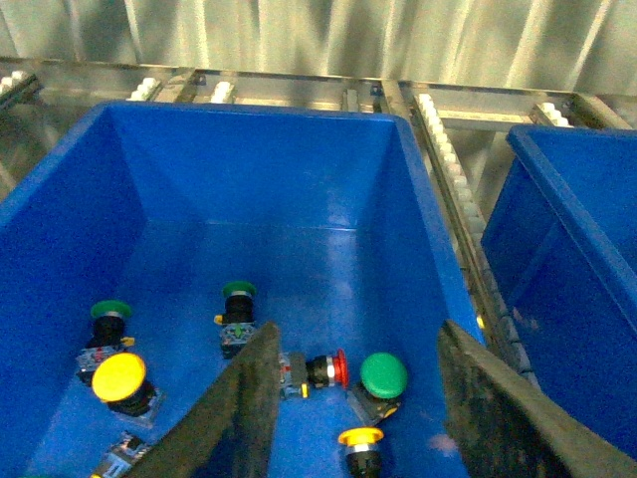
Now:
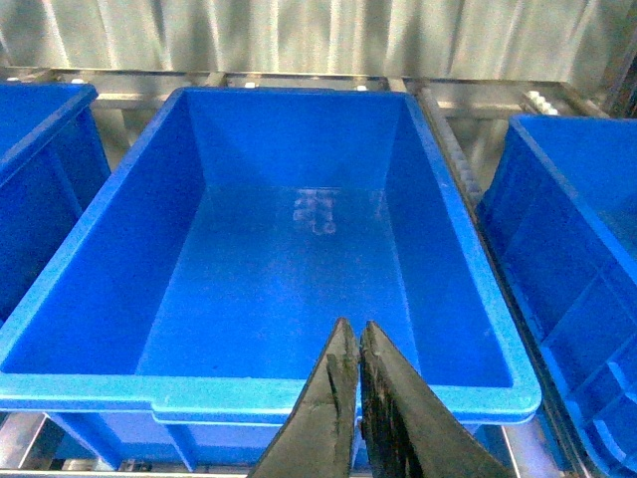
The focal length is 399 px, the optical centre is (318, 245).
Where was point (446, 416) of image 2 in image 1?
on the gripper
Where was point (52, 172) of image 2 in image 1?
out of view
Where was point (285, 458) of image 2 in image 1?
on the gripper
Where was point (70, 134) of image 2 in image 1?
out of view
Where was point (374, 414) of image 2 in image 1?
on the gripper
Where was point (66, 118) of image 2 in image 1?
out of view
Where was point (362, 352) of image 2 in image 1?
on the gripper
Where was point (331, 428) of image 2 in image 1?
on the gripper
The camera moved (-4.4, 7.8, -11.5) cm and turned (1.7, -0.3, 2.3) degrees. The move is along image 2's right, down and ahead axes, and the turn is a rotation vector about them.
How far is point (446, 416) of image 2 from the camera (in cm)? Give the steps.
Same point in image 1: it moves with the camera, so can't triangulate
Depth by eye: about 6.9 cm
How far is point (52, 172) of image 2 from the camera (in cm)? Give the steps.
Same point in image 1: out of view, so can't triangulate
Depth by eye: about 49.7 cm
